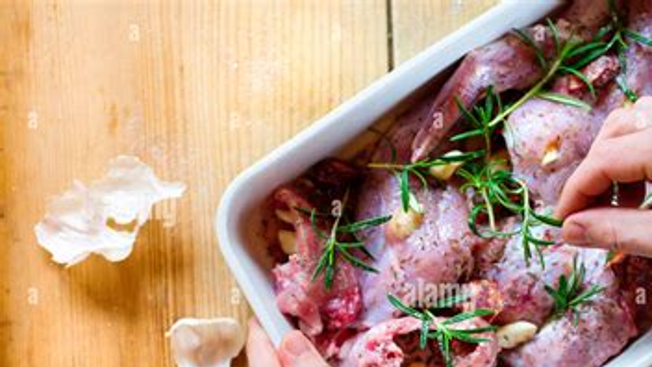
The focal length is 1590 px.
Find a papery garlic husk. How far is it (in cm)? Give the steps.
Pixel: (102, 212)
Opposite edges: (43, 247), (178, 182)
Apparent size = sqrt((178 - 43)^2 + (247 - 182)^2) = 150 px
Actual size ≈ 9.0 cm
Depth = focal length * actual size / apparent size = 1590 * 9.0 / 150 = 95.4 cm
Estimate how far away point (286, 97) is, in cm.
95.7
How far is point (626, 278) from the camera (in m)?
0.906
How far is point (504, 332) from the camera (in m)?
0.912
